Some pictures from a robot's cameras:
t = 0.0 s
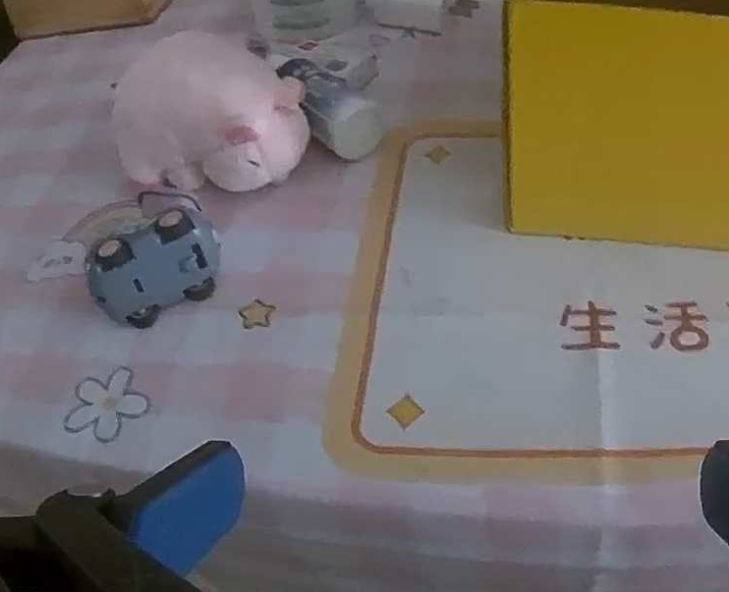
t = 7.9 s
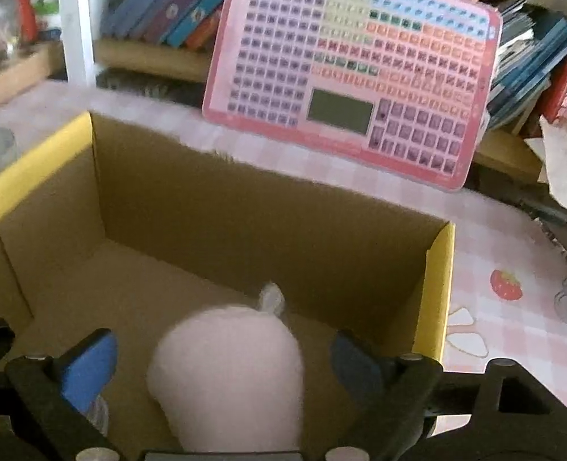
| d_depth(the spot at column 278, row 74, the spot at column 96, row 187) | 168 mm |
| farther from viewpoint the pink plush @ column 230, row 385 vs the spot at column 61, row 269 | the spot at column 61, row 269 |
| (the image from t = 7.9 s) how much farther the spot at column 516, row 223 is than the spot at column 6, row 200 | 237 mm |
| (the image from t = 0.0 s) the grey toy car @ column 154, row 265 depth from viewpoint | 314 mm |
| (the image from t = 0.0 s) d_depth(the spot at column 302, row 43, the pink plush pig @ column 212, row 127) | 138 mm |
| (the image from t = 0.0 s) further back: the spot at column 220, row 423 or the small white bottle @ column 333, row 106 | the small white bottle @ column 333, row 106 |
